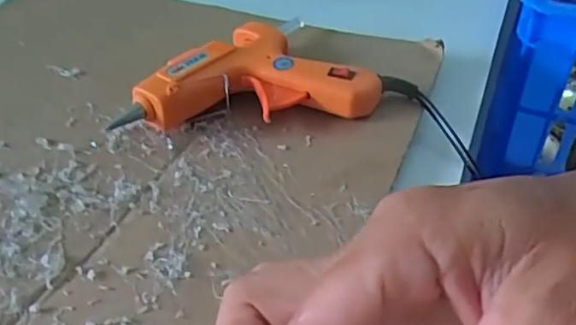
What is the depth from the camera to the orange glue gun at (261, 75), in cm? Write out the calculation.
Opposite edges: (131, 90), (377, 74)
True size across the view ≈ 15.7 cm
Apparent size = √((377 − 131)² + (90 − 74)²) = 247 px
Focal length ≈ 600 px
Depth = focal length × true size ÷ apparent size = 600 × 15.7 ÷ 247 = 38.1 cm
